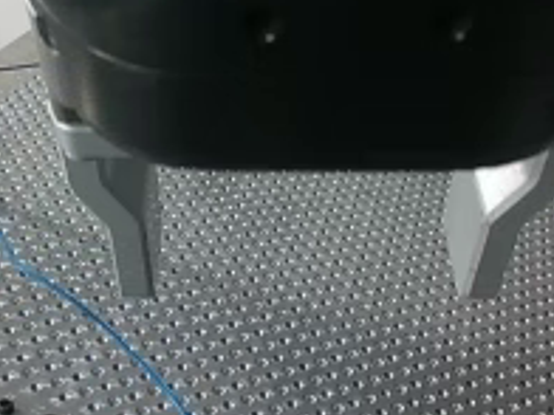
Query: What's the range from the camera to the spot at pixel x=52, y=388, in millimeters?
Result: 546mm
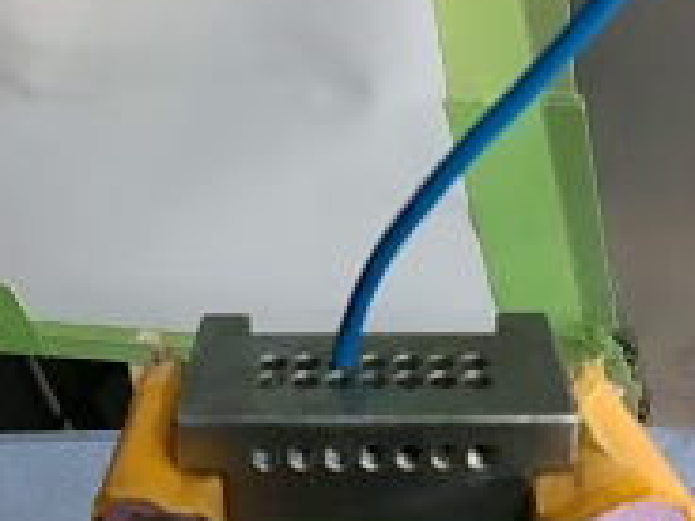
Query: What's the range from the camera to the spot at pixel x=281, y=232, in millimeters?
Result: 428mm
